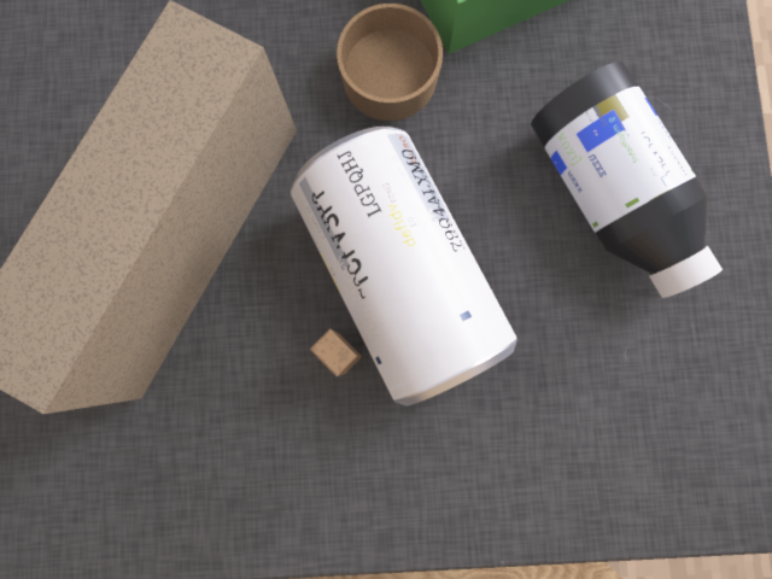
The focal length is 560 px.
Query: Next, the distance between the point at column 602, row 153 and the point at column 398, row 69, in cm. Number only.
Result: 12
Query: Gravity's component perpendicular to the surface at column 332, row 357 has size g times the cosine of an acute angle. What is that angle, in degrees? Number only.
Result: 1
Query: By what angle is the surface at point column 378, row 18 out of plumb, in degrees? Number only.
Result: 2
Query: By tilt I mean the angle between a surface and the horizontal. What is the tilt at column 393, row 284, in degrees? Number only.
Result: 17
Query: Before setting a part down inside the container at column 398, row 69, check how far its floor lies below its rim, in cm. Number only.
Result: 2
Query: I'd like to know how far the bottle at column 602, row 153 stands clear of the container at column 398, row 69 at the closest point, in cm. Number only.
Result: 6
